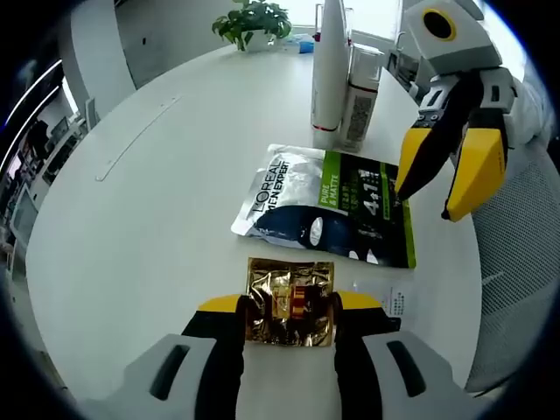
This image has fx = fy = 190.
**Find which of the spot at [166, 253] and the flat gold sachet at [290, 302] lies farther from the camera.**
The spot at [166, 253]

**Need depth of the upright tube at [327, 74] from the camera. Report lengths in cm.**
12 cm

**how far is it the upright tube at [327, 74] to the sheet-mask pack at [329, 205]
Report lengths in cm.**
12 cm

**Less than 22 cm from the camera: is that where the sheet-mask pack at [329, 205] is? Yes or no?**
Yes

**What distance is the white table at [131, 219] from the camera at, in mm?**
161 mm

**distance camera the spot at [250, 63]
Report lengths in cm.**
48 cm

